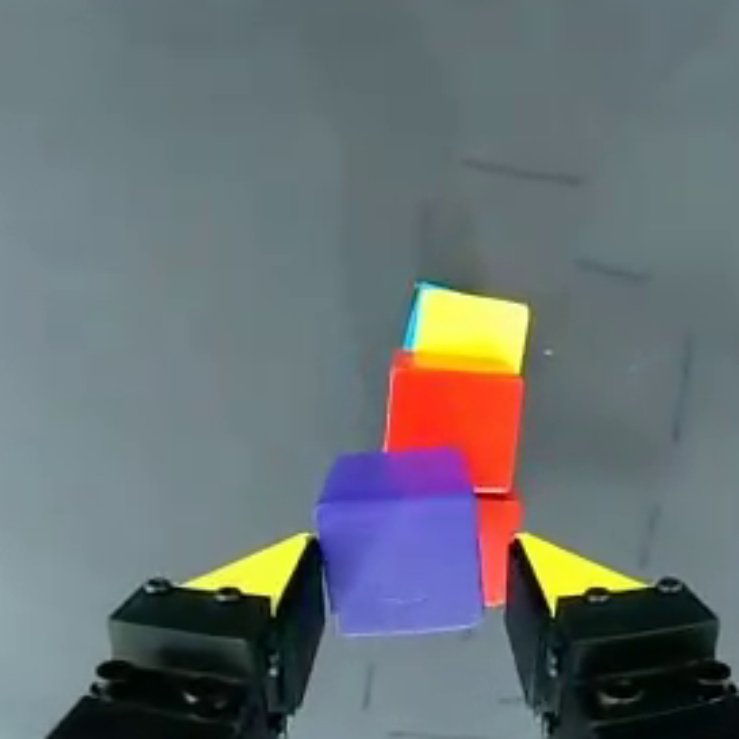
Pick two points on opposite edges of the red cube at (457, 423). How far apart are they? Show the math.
Real span ≈ 3.1 cm
Edge pixels: (387, 414), (519, 431)
Span in pixels = sqrt((519 - 387)^2 + (431 - 414)^2) = 133 px
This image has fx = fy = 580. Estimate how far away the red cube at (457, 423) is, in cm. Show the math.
Distance = focal length * real span / span in pixels = 580 * 3.1 / 133 = 13.5 cm
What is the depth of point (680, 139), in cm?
24.1
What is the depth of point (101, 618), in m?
0.26
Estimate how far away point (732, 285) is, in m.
0.25
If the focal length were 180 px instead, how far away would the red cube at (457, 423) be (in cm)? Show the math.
Distance = focal length * real span / span in pixels = 180 * 3.1 / 133 = 4.2 cm
